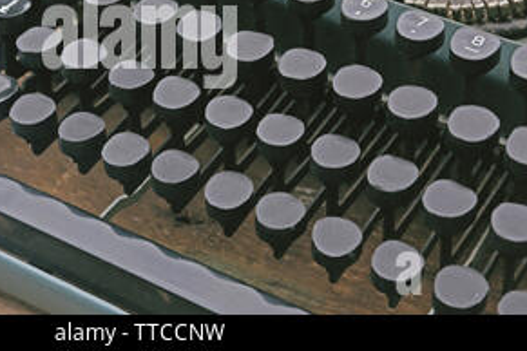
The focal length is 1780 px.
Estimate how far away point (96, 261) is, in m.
0.485
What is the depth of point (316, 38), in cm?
52.3
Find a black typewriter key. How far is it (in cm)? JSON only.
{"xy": [9, 26], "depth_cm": 53.9}
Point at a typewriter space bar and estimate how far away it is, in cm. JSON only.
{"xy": [105, 257], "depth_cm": 48.4}
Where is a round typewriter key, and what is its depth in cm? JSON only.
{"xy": [395, 268], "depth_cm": 46.2}
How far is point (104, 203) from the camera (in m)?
0.538
